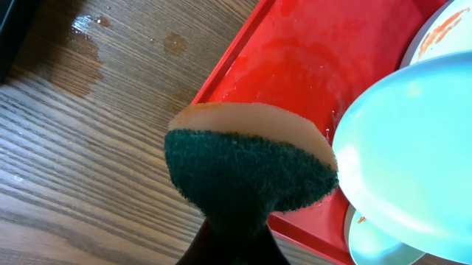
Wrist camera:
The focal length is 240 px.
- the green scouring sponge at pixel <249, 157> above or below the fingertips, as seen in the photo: above
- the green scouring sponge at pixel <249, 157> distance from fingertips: 39 mm
